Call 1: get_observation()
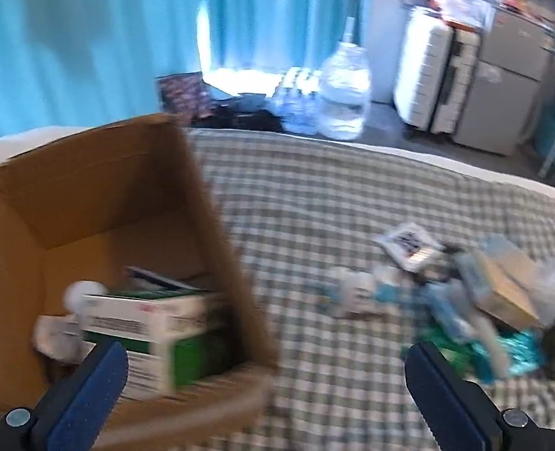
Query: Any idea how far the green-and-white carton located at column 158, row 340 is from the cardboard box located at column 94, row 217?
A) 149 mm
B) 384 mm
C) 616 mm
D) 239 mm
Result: D
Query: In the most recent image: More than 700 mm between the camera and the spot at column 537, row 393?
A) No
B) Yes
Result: A
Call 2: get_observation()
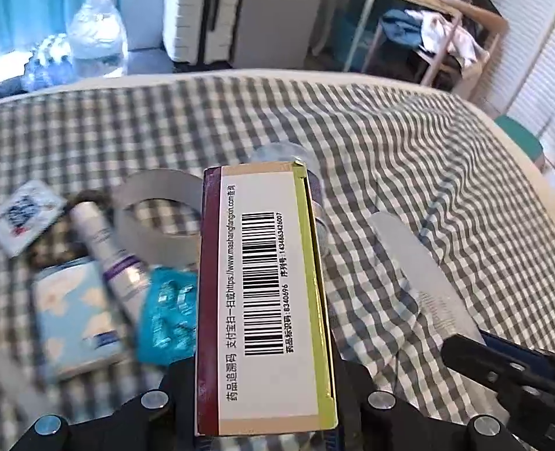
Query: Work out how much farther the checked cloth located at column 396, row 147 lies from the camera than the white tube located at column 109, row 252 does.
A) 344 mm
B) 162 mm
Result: B
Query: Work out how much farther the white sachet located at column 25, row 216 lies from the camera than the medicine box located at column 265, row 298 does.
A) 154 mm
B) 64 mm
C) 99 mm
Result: A
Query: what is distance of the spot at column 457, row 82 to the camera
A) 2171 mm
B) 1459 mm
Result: B
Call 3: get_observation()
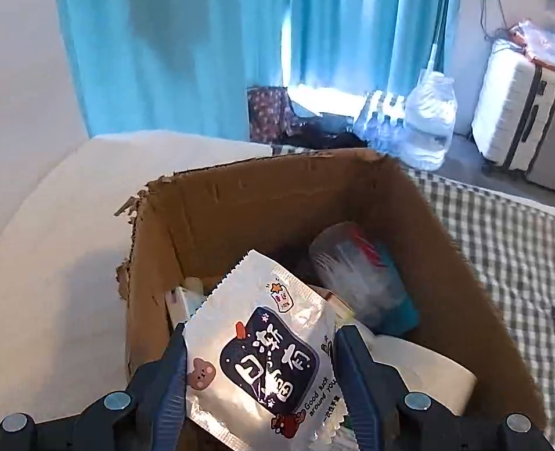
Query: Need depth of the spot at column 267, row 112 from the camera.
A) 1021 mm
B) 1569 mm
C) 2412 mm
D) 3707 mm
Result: B
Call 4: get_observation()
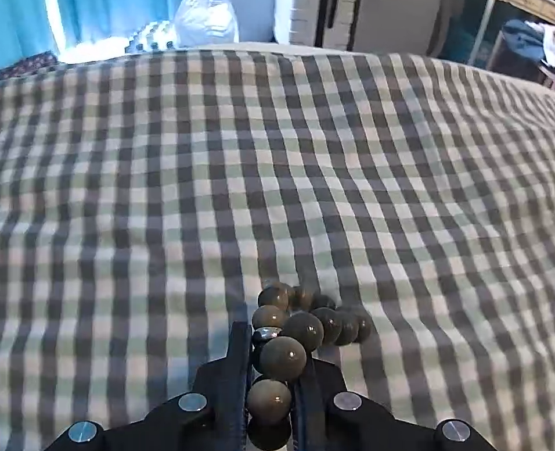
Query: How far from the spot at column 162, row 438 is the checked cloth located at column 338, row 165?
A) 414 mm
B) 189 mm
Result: B
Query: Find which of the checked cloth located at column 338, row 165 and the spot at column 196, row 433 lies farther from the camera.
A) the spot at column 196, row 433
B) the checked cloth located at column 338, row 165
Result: B
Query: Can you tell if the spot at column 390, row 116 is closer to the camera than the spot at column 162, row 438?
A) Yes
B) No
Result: B
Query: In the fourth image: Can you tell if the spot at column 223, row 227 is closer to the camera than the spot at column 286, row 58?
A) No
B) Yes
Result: B
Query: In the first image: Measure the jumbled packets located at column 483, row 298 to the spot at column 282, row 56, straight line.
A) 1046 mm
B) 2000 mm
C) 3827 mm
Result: B
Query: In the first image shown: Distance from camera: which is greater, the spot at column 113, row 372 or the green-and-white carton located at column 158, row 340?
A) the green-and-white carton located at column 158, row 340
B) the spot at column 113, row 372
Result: A
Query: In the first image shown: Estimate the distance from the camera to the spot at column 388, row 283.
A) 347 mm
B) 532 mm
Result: A
